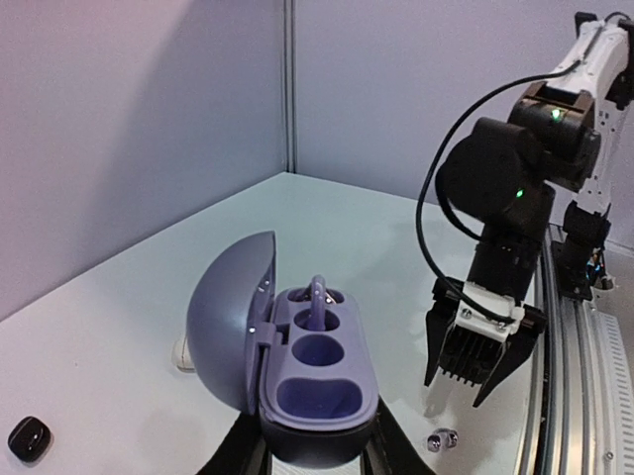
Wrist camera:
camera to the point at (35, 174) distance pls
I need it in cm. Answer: About 40.0 centimetres
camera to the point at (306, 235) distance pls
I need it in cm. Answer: About 64.7 centimetres
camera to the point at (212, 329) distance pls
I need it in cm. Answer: About 7.6 centimetres
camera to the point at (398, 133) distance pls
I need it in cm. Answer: About 81.9 centimetres
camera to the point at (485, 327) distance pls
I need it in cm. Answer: About 18.5 centimetres
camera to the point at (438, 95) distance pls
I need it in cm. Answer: About 72.4 centimetres
